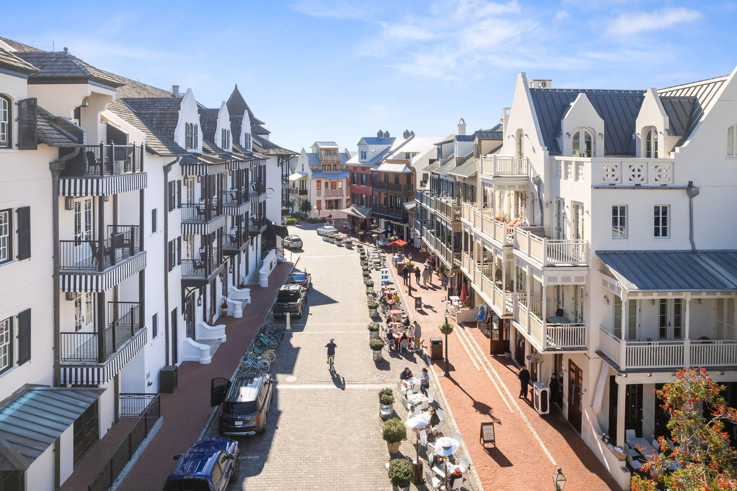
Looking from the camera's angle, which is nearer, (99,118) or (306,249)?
(99,118)

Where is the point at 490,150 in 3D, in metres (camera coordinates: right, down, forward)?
(7.55, -5.88, 36.84)

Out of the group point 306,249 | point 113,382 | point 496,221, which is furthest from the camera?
point 306,249

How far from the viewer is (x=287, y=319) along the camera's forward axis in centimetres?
3534

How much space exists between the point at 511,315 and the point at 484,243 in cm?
535

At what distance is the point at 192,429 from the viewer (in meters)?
21.0

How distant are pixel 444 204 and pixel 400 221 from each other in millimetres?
27748

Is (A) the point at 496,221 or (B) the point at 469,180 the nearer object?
(A) the point at 496,221

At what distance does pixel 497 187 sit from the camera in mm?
26469

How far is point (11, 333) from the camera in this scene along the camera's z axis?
570 inches

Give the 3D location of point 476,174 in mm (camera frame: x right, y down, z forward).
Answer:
(6753, -4446, 37125)

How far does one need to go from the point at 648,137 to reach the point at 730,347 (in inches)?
337

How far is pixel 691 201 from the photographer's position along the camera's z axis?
19859 mm

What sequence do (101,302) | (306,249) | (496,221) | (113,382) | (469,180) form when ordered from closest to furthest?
(101,302)
(113,382)
(496,221)
(469,180)
(306,249)

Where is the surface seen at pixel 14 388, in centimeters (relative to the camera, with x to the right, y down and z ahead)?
(-859, 347, 1449)

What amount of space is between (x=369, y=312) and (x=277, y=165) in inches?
932

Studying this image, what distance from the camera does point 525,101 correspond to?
2639 centimetres

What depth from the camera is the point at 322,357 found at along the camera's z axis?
30.1 m

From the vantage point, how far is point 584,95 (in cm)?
2380

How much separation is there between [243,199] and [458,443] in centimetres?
2739

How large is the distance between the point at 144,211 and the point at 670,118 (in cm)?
1950

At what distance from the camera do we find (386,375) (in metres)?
27.6
